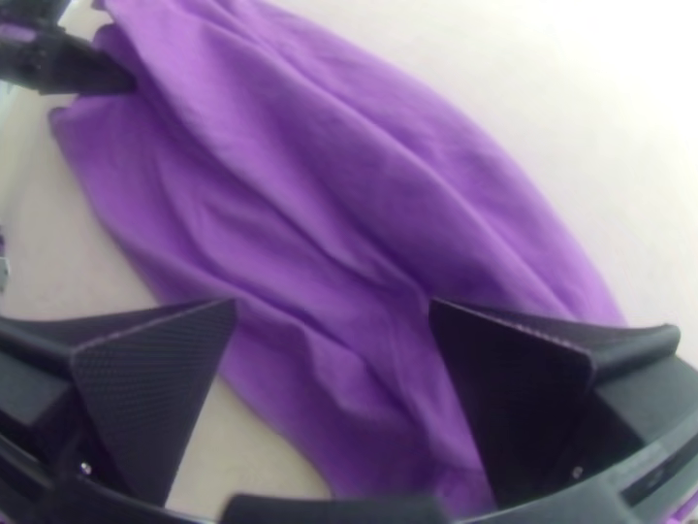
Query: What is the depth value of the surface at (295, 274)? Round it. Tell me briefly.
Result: The surface at (295, 274) lies at roughly 0.16m from the camera.
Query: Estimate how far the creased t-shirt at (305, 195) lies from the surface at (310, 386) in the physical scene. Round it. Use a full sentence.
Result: Measured point to point, the surface at (310, 386) and the creased t-shirt at (305, 195) are 0.10m apart.
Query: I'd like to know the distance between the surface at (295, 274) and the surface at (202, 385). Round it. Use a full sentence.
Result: Going straight from the surface at (295, 274) to the surface at (202, 385) covers 0.08m.
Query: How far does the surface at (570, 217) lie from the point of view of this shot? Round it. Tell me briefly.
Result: The surface at (570, 217) is at a depth of 0.15m.
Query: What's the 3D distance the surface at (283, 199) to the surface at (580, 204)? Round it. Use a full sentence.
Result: The direct distance between the surface at (283, 199) and the surface at (580, 204) works out to 0.16m.
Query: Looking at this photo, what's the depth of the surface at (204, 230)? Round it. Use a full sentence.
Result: As far as I can tell, the surface at (204, 230) is 0.17m from the camera.
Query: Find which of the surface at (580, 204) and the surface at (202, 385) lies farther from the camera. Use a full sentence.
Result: From the camera's viewpoint, the farther of the surface at (580, 204) and the surface at (202, 385) is the surface at (580, 204).
